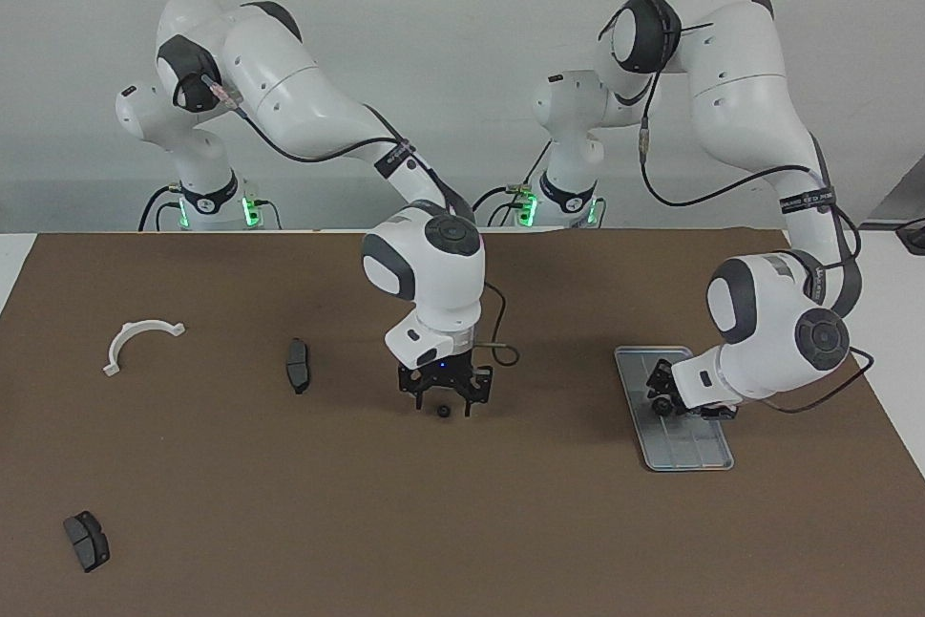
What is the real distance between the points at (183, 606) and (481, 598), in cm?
41.1
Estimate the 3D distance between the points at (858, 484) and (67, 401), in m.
1.301
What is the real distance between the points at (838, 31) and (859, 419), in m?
1.210
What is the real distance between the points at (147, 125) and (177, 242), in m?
0.236
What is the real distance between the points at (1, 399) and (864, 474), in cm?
142.1
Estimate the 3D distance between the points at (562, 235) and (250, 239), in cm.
65.6
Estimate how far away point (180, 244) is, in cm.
121.2
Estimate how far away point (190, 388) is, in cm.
101.2
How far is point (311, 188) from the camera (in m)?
1.941
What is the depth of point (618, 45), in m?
0.833
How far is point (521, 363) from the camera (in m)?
1.052
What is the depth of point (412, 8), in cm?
149.0
